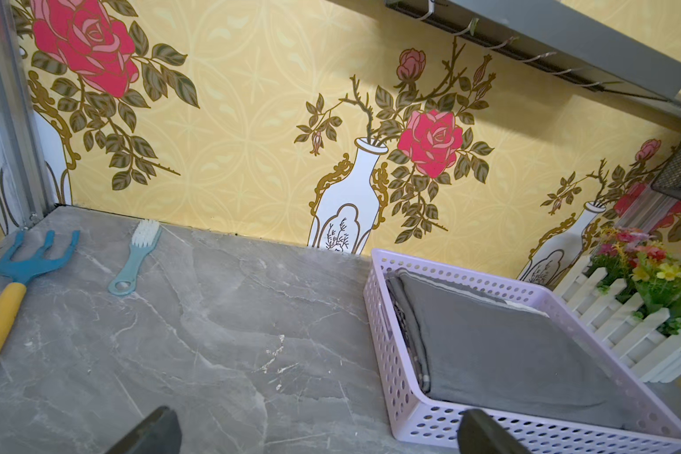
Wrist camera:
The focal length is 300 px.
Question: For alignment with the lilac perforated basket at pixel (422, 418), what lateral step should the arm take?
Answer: The off-center distance of the lilac perforated basket at pixel (422, 418) from the gripper centerline is 106 millimetres to the right.

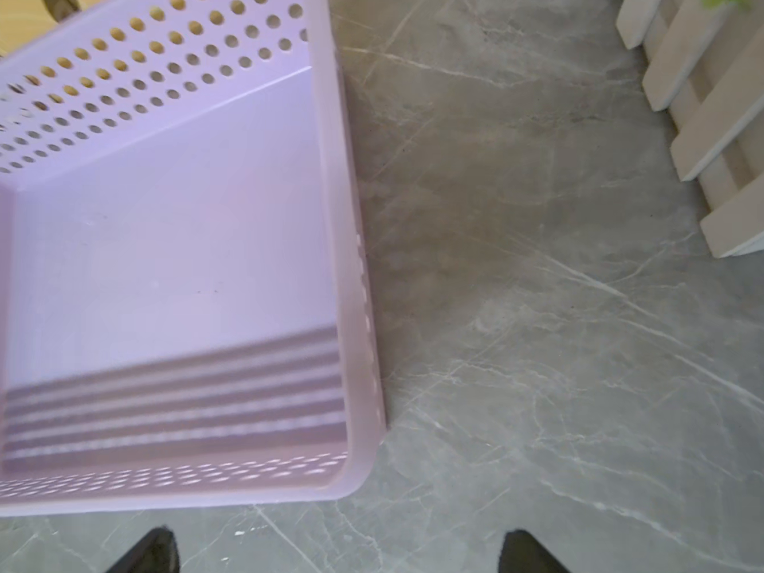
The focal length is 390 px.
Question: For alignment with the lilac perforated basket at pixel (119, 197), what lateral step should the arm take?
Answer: The off-center distance of the lilac perforated basket at pixel (119, 197) from the gripper centerline is 169 millimetres to the left.

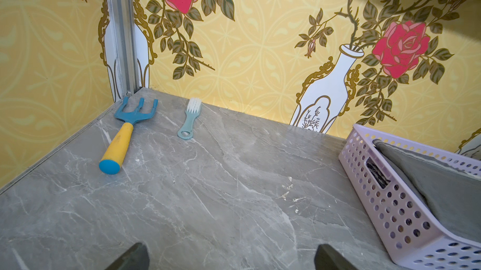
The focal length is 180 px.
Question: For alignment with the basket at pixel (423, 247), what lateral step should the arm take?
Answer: The off-center distance of the basket at pixel (423, 247) from the gripper centerline is 230 millimetres to the right.

